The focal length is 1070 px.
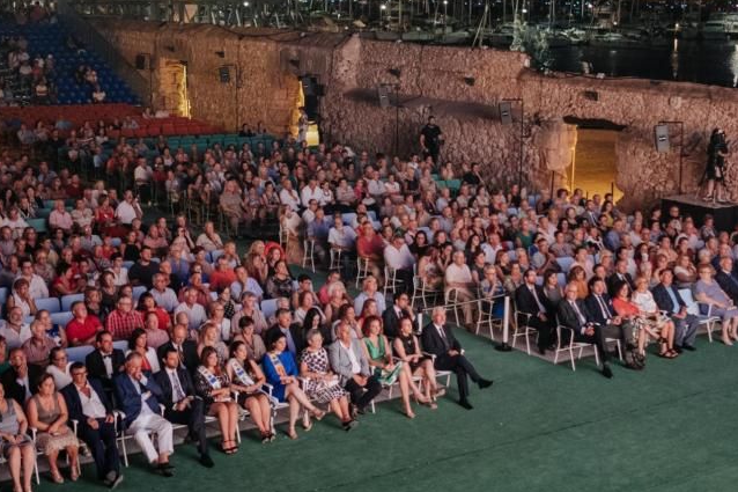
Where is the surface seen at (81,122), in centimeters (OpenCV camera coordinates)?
(-612, -264, 2262)

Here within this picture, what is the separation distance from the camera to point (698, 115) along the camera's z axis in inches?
595

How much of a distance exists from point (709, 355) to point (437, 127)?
30.5 feet

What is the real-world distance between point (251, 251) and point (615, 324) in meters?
3.80

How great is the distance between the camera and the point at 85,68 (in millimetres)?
29533

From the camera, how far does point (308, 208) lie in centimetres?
1427

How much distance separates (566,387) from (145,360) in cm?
379

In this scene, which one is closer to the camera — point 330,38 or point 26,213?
point 26,213

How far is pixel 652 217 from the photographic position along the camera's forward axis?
14250mm

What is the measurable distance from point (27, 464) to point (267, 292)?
12.6 ft

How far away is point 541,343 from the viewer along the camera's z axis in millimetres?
10270

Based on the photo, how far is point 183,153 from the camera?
57.5 ft

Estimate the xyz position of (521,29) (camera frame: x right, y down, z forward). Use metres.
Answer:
(8.48, -12.05, 58.84)

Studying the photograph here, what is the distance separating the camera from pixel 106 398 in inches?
307

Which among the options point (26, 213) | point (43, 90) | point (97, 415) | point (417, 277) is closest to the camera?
point (97, 415)

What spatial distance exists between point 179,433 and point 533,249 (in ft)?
17.8

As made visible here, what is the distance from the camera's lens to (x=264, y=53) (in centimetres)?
2395

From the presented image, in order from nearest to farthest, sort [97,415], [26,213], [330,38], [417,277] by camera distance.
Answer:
1. [97,415]
2. [417,277]
3. [26,213]
4. [330,38]

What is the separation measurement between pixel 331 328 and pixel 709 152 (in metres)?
7.88

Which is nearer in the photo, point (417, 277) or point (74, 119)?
point (417, 277)

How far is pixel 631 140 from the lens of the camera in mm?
16224

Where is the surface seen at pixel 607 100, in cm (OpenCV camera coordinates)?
(371, -226, 1641)

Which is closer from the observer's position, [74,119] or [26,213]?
[26,213]
